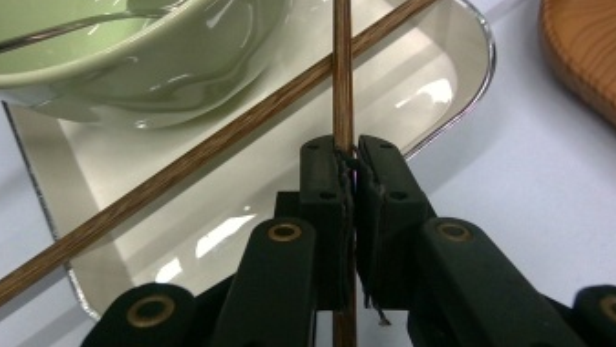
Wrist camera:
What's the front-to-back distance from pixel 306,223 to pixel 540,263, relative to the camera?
3.8 cm.
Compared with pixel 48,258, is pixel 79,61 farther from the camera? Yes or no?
No.
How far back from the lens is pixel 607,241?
11.1 cm.
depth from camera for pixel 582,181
11.8 cm.
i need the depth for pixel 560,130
12.4 cm.
